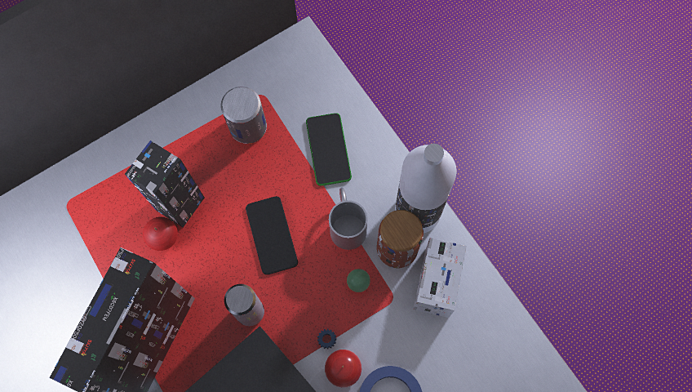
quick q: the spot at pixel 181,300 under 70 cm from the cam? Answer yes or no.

no

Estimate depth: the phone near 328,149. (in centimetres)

around 147 cm

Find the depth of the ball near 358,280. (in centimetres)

around 135 cm

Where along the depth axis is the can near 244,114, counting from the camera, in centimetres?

around 138 cm

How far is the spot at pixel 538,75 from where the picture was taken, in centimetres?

around 252 cm

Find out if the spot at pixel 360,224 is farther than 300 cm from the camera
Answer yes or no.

no

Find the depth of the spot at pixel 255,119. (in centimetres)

around 139 cm

